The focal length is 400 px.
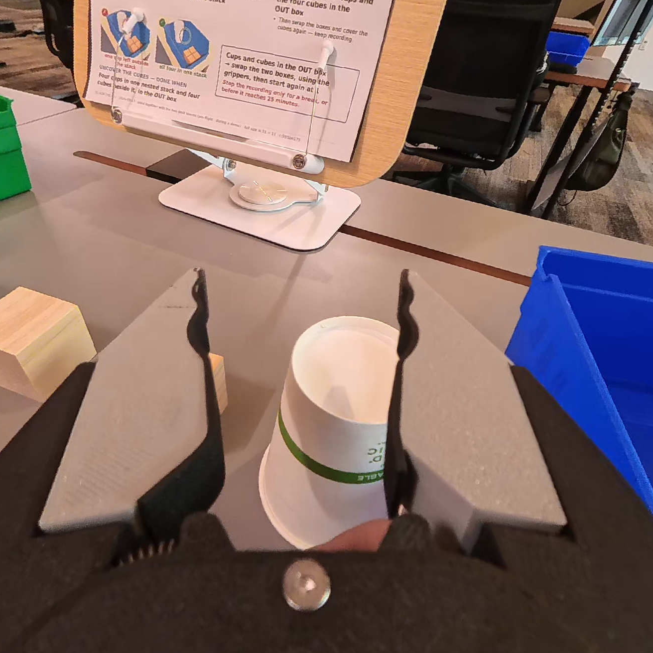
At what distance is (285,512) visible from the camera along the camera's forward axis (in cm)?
21.9

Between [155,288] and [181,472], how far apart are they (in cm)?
33.3

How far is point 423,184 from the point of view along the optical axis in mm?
2041

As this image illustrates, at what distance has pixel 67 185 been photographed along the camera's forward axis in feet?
1.59

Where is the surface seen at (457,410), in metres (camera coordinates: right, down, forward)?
(0.025, 0.016, 0.082)

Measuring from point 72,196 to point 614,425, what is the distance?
1.832 ft

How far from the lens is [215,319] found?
1.129 ft

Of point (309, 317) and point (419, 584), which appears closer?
point (419, 584)

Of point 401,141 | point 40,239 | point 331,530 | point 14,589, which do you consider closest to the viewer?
point 14,589

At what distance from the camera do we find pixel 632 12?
4.316 ft

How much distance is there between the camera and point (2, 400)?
0.868 ft

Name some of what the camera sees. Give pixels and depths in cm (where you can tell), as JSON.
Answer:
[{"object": "grey table", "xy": [116, 254], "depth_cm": 39.4}, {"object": "green band", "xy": [315, 466]}]

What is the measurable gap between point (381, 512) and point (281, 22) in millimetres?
363

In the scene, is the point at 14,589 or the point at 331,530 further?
the point at 331,530

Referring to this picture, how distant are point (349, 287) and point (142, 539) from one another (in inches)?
13.64

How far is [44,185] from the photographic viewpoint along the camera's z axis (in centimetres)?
47.8

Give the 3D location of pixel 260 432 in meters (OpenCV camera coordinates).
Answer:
(-0.046, 0.071, 0.272)

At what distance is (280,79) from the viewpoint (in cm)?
32.9
